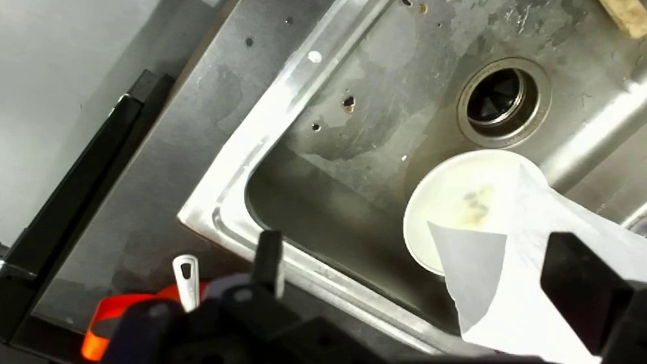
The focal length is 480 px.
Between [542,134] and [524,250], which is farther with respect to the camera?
[542,134]

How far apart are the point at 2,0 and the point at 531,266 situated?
1.320 meters

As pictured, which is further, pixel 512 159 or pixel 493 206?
pixel 493 206

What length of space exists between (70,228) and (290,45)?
1.418 ft

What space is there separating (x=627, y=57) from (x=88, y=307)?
0.659 m

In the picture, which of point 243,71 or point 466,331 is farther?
point 243,71

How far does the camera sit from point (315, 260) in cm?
48.8

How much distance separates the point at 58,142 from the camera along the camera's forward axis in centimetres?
133.8

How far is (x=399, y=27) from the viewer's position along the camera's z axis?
514 millimetres

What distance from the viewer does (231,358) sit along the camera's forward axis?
0.367ft

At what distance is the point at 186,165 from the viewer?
1.396ft

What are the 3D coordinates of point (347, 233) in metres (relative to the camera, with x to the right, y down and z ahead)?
(0.030, 0.063, 0.581)

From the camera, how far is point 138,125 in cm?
94.9

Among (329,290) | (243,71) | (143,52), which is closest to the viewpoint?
(243,71)

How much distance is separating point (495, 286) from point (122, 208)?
0.329 meters

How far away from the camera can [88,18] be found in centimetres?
119.0

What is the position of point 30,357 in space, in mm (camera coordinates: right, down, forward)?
(-291, 175, 469)

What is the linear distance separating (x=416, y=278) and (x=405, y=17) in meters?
0.316

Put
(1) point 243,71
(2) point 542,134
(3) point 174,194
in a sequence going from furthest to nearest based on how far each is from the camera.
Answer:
(2) point 542,134
(3) point 174,194
(1) point 243,71

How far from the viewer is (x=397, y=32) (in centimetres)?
51.6

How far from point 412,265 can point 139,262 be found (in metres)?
0.344

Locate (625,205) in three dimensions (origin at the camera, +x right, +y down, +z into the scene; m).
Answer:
(0.343, 0.026, 0.537)

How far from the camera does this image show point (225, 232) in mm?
460
